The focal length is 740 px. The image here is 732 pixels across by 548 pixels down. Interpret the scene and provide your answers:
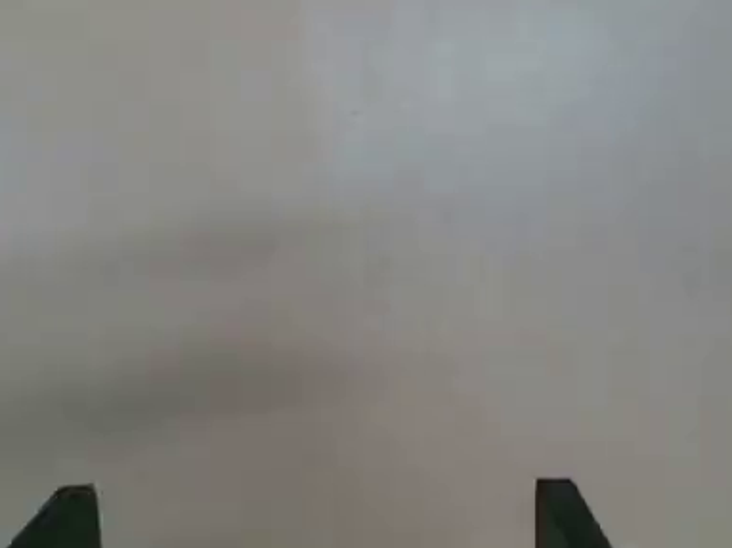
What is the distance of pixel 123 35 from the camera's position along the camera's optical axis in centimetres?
50.1

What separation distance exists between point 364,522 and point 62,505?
1.481 ft

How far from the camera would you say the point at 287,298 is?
53.2 cm

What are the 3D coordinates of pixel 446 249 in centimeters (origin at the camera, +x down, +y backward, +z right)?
(-1.8, -52.7, 5.7)

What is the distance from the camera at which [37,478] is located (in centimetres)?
54.7

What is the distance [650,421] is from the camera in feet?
1.793

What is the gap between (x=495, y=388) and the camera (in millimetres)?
542

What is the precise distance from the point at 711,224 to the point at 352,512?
33.3cm

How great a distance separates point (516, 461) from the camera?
1.803 ft

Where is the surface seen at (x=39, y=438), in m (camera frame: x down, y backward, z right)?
(0.119, -0.545, -0.238)

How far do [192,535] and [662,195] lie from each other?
16.57 inches

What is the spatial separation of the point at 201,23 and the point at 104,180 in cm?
12.9

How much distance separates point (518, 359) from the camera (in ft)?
1.769

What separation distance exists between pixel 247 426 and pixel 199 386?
45 mm

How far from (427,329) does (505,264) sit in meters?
0.073

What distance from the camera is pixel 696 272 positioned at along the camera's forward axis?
20.88 inches

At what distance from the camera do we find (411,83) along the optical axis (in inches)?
19.99

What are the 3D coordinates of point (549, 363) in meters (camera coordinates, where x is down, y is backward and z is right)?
(0.064, -0.540, 0.133)
